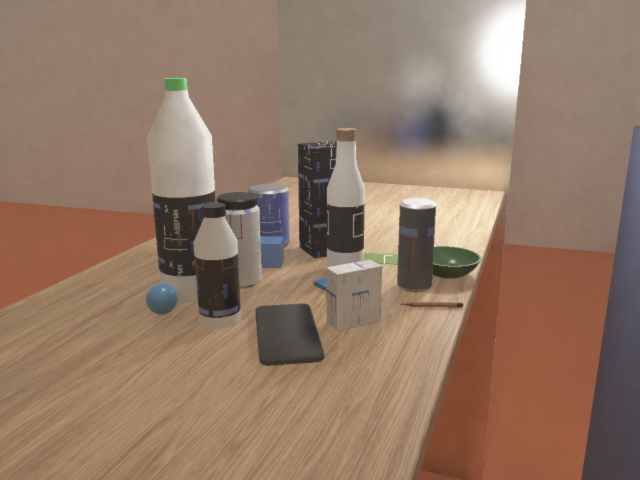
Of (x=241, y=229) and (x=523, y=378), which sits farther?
(x=523, y=378)

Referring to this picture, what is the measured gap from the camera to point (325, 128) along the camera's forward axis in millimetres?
1663

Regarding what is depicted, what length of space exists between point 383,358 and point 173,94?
44.3 centimetres

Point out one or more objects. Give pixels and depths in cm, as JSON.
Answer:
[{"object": "bottle", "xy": [179, 185], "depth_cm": 81.2}, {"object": "bowl", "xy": [454, 259], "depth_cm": 99.8}]

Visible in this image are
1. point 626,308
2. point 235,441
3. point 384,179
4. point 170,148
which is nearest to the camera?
point 235,441

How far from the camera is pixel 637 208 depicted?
4.109 ft

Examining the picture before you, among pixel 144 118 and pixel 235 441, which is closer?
pixel 235 441

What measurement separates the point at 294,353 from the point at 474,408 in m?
1.211

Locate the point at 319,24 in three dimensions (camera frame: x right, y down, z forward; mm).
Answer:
(-1, -573, 1588)

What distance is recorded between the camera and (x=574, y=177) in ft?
12.585

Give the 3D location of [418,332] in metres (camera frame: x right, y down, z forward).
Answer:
(0.126, 0.119, 0.765)

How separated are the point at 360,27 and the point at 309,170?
2.310ft

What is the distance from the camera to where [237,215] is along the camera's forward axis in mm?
871

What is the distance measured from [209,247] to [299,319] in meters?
0.151

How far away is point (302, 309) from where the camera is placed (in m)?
0.816

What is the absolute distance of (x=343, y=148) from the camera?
2.997 ft

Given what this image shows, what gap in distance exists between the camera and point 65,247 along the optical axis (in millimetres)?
4061

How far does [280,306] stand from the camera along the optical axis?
82.6 centimetres
